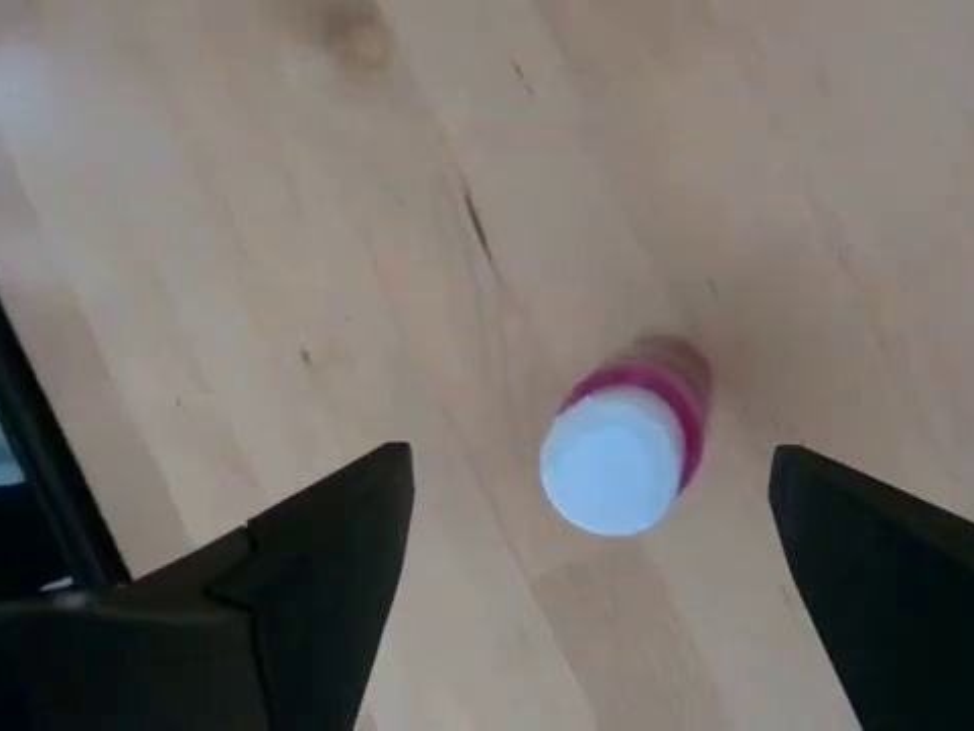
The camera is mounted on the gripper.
* **the small magenta paint bottle offset left or right of the gripper:** Right 0.7 cm
* **forward reach from the fingertips to the small magenta paint bottle:** 1.5 cm
